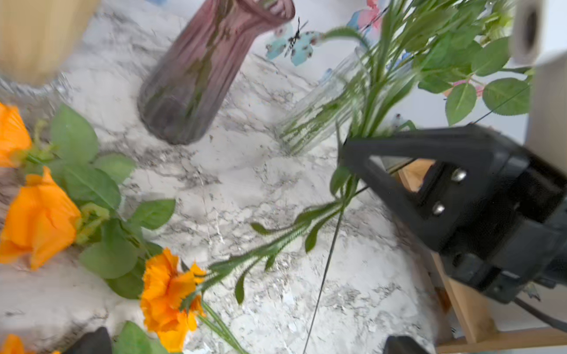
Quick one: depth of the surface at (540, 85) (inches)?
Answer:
approximately 6 in
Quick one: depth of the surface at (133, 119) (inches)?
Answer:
approximately 14 in
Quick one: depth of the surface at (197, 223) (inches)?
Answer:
approximately 14 in
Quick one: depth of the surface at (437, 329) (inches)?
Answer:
approximately 26 in
